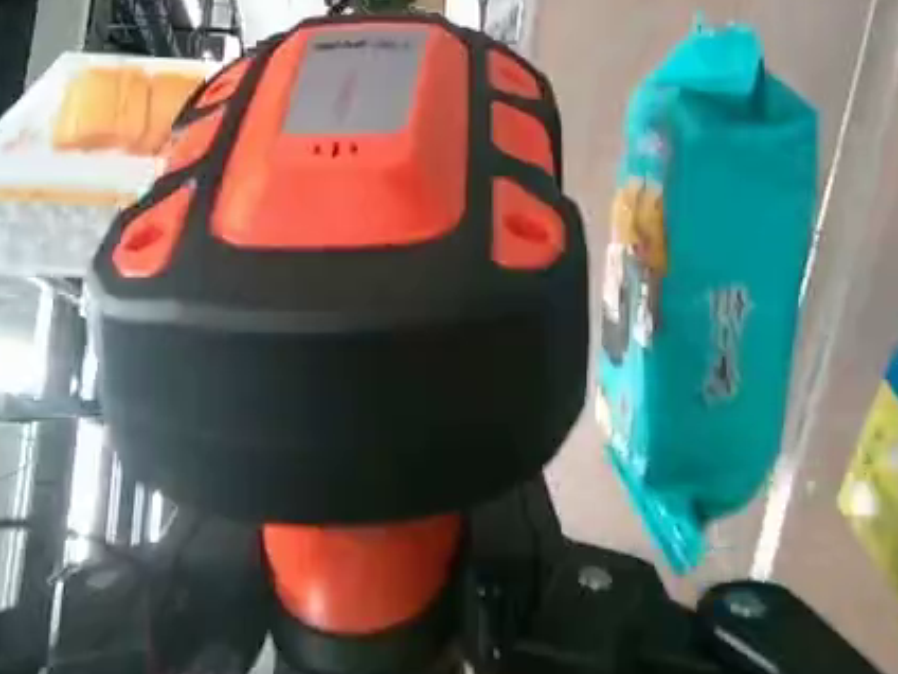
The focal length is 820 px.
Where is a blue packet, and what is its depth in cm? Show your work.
Pixel: (710, 236)
Edges: (663, 552), (741, 25)
Size in the image = √((741 − 663)² + (552 − 25)²) = 533 px
Physical size ≈ 12.1 cm
Distance from the camera = focal length × physical size / size in the image = 820 × 12.1 / 533 = 18.6 cm
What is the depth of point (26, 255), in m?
0.243
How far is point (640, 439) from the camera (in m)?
0.188
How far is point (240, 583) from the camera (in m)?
0.112
